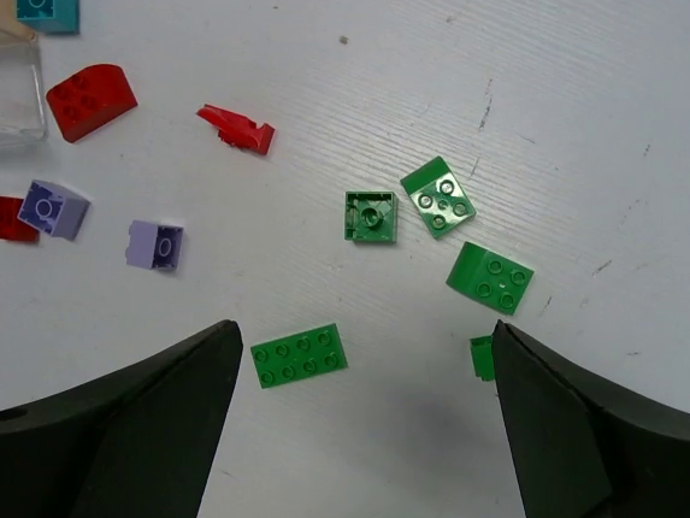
If you crop this photo from the top edge downward, is the small red lego at x=239, y=131 the last of the two to be cut away, compared with the purple lego at x=54, y=210?
Options: no | yes
-> no
Project the centers of the purple lego at x=54, y=210 and the small red lego at x=239, y=131 onto the image's horizontal axis. Which end of the resulting interval, right or left, comes from the purple lego at x=54, y=210?
Options: right | left
-> left
If the gripper needs to reach the purple lego at x=54, y=210, does it go left or right from the camera's viewpoint?
Options: right | left
-> left
